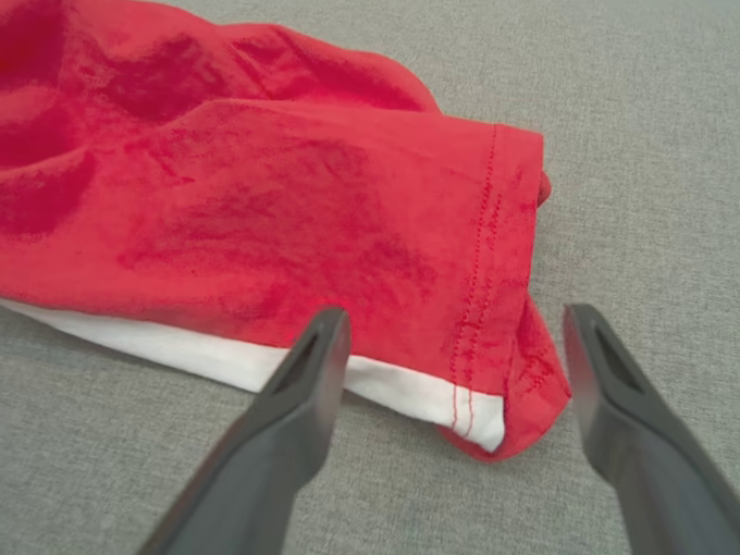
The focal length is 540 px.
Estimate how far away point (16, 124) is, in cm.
19.2
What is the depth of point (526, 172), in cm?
18.1
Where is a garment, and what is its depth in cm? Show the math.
Location: (120, 171)
Edge pixels: (93, 342), (205, 20)
Size in pixels = √((205 - 93)² + (342 - 20)²) = 341 px
Actual size ≈ 12.6 cm
Distance from the camera = focal length × actual size / size in pixels = 540 × 12.6 / 341 = 20.0 cm
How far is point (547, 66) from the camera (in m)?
0.305
